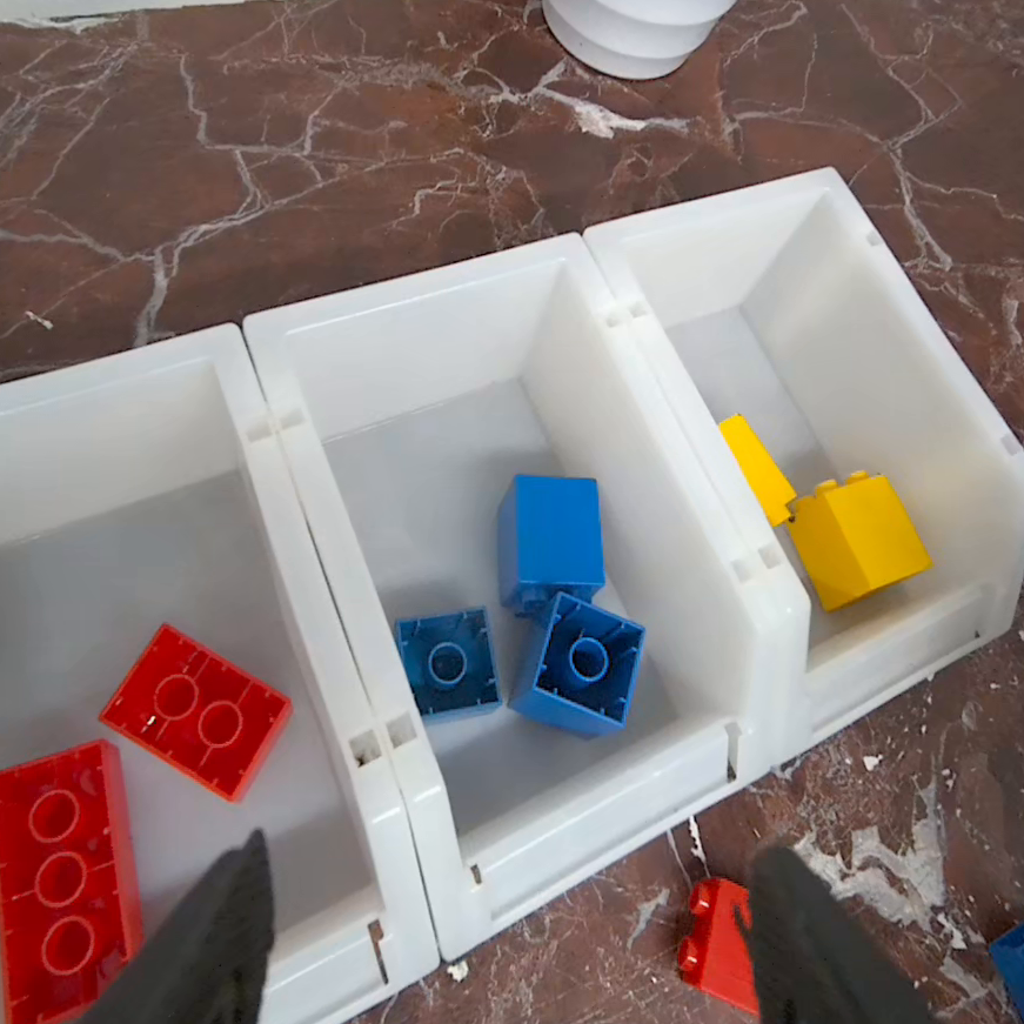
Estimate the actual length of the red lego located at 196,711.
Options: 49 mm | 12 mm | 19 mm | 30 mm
49 mm
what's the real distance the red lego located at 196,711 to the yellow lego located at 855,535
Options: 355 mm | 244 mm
244 mm
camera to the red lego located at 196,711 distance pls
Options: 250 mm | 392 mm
250 mm
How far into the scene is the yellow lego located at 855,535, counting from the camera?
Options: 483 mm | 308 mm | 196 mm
308 mm
